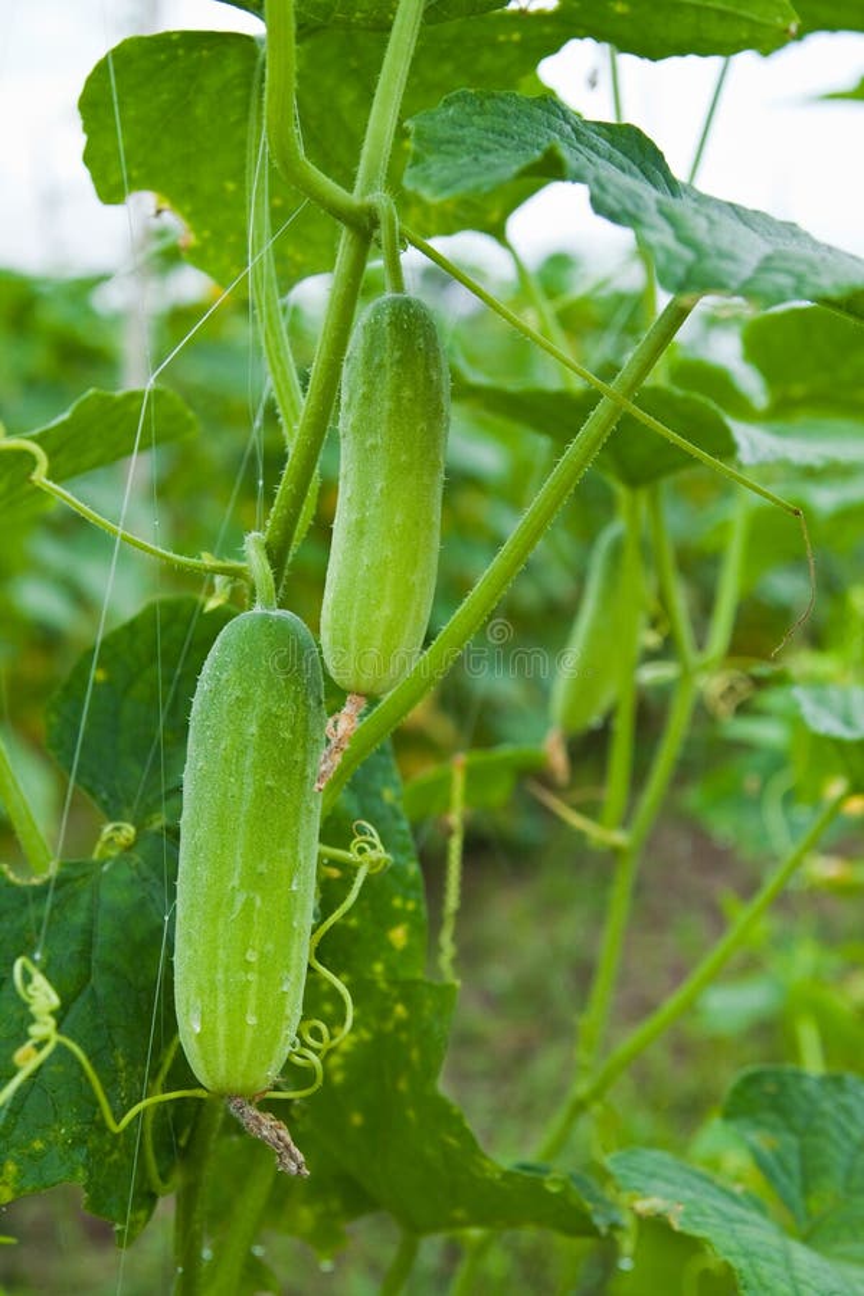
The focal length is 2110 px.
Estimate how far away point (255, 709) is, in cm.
53.6
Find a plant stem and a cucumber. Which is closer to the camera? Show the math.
Plant stem: pixel (509, 553), depth ≈ 57.6 cm
Cucumber: pixel (248, 851), depth ≈ 52.2 cm
Compare the depths: 52.2 < 57.6
Answer: cucumber
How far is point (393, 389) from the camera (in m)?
0.537
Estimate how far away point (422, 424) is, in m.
0.539
